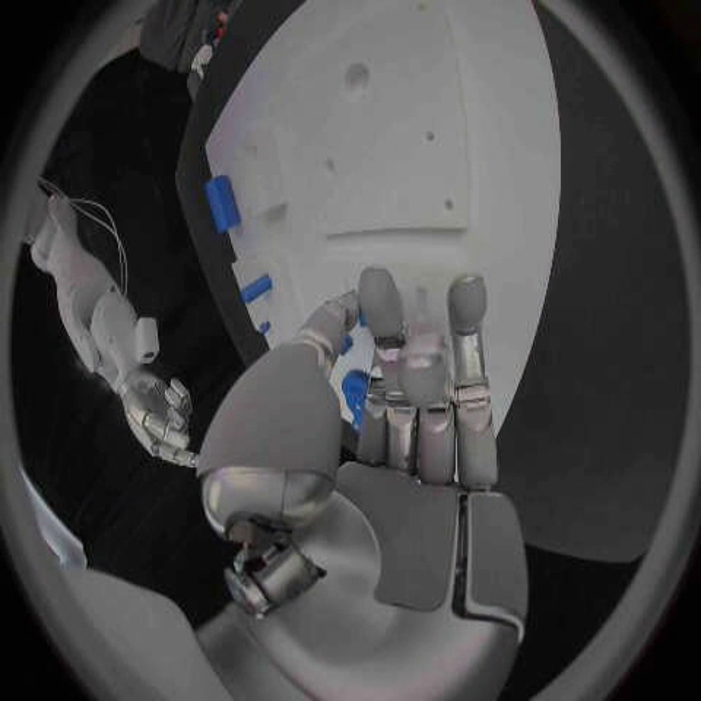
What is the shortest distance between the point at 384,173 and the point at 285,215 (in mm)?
100

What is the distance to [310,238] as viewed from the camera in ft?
0.523

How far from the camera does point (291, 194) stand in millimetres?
147

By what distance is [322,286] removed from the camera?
17.9 centimetres

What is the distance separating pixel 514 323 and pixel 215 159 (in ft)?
1.148

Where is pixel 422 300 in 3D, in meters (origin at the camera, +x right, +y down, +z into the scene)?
(0.045, -0.027, 0.127)

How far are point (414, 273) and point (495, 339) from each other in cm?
6.8

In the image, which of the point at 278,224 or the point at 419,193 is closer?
the point at 419,193

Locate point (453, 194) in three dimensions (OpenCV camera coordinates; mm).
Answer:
(54, -68, 90)

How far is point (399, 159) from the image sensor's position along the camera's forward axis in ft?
0.311

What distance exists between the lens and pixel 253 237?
8.02 inches

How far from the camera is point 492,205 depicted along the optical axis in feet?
0.282

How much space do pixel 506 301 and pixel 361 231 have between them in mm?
103

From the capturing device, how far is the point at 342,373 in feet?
0.797

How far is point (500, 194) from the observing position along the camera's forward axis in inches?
3.18

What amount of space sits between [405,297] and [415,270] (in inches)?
0.66

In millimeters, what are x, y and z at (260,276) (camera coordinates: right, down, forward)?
(-118, -75, 233)

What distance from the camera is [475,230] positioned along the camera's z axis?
0.098 meters

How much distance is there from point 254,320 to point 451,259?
0.299m

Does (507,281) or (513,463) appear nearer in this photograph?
(507,281)
